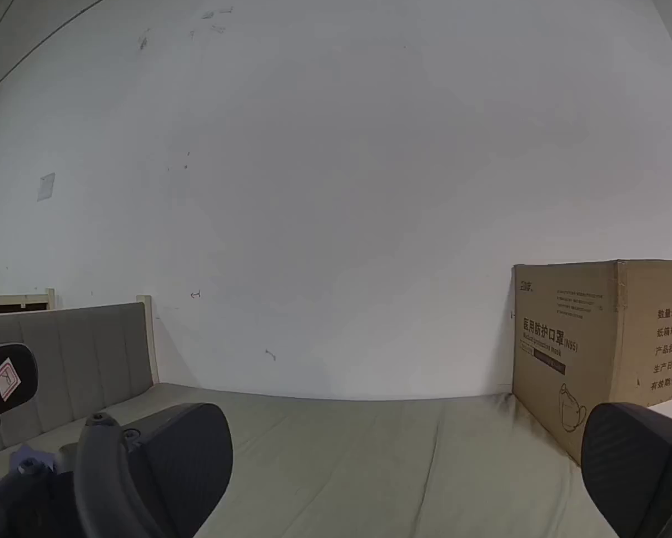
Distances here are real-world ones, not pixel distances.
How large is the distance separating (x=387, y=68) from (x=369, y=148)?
38.4cm

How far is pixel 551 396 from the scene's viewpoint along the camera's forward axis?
70.1 cm

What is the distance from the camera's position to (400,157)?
112.0 centimetres

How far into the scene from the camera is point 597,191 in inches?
37.52

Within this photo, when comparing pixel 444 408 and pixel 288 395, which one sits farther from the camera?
pixel 288 395

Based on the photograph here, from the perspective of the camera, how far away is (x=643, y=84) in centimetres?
85.9

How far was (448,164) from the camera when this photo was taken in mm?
1085

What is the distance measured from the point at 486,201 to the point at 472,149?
8.35 inches

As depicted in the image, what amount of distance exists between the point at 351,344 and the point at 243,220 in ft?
2.085

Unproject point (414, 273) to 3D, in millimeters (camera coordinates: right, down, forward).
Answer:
(281, 17, 1106)

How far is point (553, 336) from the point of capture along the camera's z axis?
0.718 meters

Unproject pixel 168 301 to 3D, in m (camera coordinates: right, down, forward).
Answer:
(-0.744, 0.142, 1.289)

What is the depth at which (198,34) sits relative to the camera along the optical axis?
133.6 centimetres

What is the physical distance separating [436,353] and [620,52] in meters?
1.789

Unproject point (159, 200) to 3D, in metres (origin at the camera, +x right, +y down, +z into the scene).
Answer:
(-0.825, -0.301, 1.311)

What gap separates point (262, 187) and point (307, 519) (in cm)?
109.7

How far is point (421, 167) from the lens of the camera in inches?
43.52

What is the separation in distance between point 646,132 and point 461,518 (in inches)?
67.63

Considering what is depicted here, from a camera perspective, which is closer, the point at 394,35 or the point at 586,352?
the point at 586,352

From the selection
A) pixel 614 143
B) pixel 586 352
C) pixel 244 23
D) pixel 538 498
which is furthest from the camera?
pixel 244 23

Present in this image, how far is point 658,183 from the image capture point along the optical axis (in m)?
0.872

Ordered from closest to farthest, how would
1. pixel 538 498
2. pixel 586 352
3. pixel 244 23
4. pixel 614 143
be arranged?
pixel 538 498 → pixel 586 352 → pixel 614 143 → pixel 244 23

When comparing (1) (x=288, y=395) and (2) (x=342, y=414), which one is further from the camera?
(1) (x=288, y=395)
